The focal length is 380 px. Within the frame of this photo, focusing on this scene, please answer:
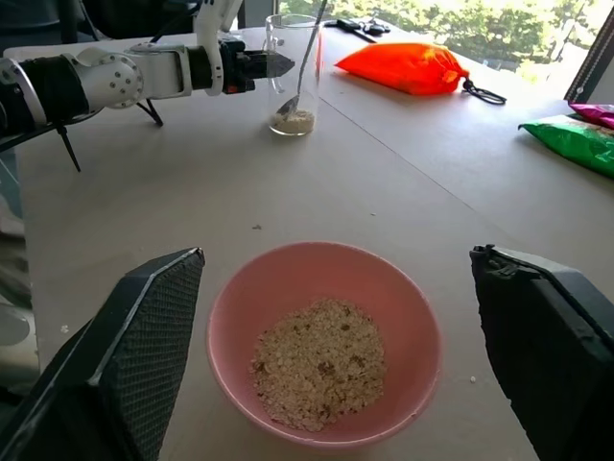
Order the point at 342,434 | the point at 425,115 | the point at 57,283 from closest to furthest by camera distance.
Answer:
the point at 342,434 → the point at 57,283 → the point at 425,115

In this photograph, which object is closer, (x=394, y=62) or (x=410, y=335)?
(x=410, y=335)

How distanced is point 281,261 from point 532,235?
0.272 m

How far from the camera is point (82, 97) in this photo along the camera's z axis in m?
0.358

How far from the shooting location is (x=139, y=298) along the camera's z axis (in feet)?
0.225

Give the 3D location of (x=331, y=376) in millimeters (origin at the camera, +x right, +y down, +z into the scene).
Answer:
(16, 91, 247)

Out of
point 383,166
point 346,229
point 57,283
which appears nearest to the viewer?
point 57,283

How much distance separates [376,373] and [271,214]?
0.612 ft

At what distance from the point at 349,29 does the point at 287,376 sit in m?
0.852

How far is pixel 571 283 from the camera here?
0.069 meters

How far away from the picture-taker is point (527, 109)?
628 millimetres

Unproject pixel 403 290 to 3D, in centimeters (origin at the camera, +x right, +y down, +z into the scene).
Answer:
(6.5, 3.7, 25.9)

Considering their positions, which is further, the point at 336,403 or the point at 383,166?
the point at 383,166

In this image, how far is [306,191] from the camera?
16.12 inches

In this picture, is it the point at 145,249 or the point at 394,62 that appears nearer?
the point at 145,249

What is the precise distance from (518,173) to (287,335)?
1.239 ft

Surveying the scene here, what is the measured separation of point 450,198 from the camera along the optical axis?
0.420 meters

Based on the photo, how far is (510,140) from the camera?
0.540m

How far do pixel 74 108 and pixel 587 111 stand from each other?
2.148 feet

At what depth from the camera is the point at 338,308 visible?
0.277 m

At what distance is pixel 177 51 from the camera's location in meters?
0.406

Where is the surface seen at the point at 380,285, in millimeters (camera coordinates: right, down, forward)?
(52, 35, 268)

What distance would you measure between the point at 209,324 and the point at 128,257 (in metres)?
0.142
